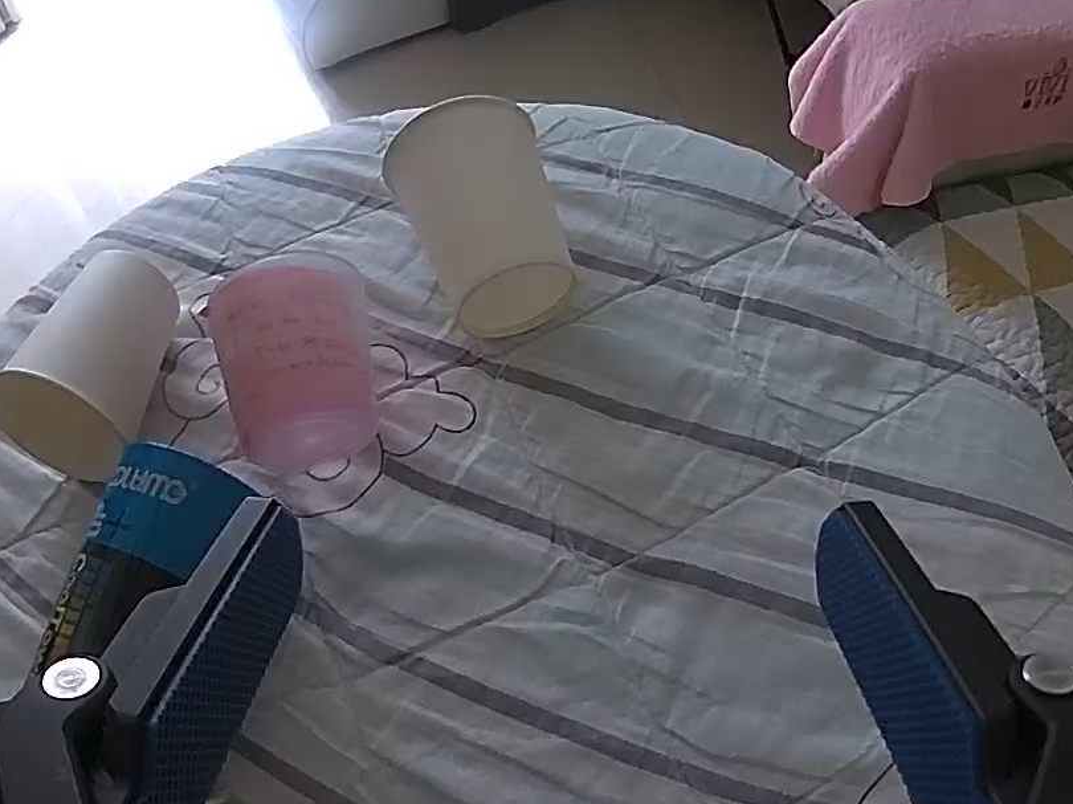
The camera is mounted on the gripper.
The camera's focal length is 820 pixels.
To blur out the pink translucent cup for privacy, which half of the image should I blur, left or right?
left

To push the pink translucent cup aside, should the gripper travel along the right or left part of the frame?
left

